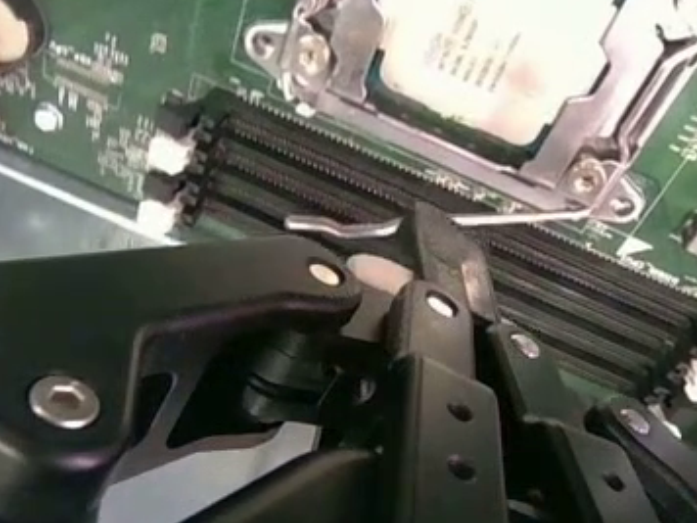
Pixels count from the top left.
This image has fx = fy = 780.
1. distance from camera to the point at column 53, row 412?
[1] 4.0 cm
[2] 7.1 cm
2
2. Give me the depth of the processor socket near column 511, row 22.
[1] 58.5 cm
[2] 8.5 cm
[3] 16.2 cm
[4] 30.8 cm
3
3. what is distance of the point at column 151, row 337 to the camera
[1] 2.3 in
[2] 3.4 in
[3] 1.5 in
2
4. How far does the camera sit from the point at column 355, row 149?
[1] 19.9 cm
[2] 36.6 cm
1
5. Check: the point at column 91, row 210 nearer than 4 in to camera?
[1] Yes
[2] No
2
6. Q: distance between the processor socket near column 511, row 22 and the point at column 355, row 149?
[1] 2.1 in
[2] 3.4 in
1
